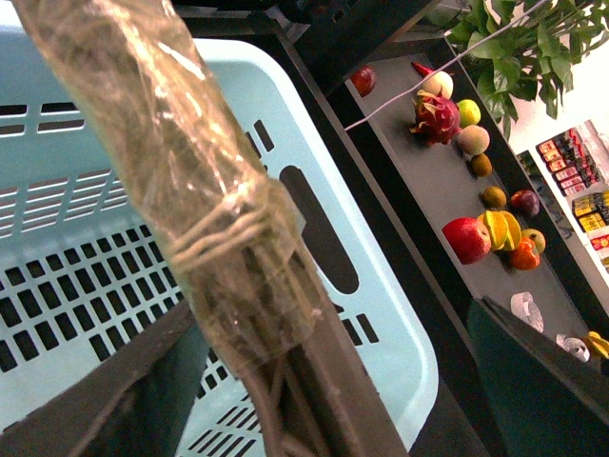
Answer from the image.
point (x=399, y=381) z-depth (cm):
26.7
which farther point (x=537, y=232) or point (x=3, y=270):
point (x=537, y=232)
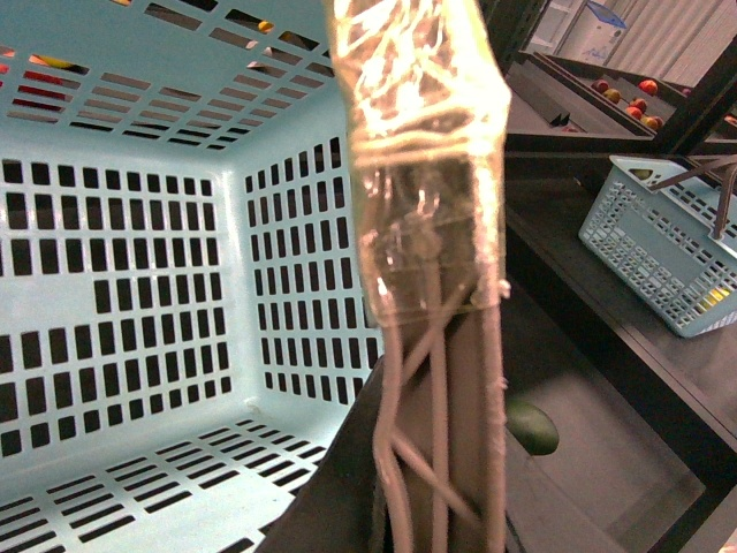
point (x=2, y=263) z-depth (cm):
24.9
